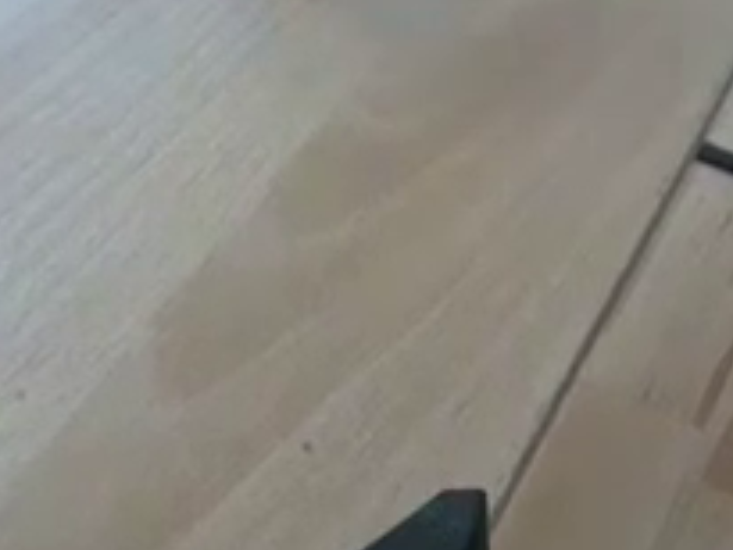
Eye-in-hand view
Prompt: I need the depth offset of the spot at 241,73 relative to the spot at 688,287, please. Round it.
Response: -15 cm

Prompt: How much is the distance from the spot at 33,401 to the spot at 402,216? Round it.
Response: 8 cm

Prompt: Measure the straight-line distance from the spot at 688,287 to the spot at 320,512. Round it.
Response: 26 cm

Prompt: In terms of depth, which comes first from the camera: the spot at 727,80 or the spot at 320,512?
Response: the spot at 320,512

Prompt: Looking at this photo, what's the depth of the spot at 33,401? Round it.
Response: 23 cm

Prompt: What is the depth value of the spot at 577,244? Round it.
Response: 25 cm

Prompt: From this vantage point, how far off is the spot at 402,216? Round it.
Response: 26 cm

